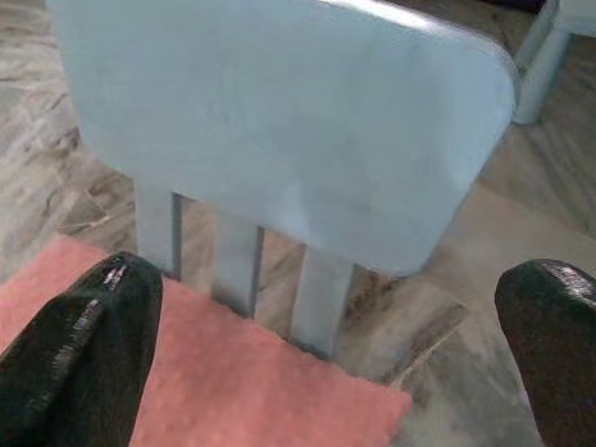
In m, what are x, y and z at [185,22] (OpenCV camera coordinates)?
(-0.079, -0.141, 0.369)

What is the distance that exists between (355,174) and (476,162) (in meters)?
0.083

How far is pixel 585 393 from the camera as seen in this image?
7.6 centimetres

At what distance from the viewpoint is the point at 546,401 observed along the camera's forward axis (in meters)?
0.088

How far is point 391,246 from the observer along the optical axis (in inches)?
15.55

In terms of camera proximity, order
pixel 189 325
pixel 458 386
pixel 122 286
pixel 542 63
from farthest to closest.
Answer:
pixel 542 63 → pixel 458 386 → pixel 189 325 → pixel 122 286

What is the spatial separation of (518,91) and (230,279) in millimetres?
306

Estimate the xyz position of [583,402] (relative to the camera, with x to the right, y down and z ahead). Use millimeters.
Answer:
(42, 27, 77)

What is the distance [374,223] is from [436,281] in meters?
0.626

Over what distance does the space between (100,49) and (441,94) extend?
269 mm

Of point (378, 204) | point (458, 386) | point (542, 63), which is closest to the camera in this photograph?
point (378, 204)

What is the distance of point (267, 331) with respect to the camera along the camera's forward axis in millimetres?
489

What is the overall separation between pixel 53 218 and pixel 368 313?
66.2 cm

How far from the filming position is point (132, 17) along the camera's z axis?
1.267 feet

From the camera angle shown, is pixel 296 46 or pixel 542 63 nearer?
pixel 296 46

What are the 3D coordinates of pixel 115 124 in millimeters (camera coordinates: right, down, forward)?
(-158, -85, 453)

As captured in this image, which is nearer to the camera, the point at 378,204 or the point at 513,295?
the point at 513,295

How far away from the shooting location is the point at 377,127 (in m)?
0.349

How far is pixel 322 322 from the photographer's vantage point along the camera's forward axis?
47.8 centimetres

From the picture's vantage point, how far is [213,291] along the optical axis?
521 mm

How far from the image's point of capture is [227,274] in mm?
502

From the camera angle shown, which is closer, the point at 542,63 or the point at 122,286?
the point at 122,286

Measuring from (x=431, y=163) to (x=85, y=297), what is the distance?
0.300 m
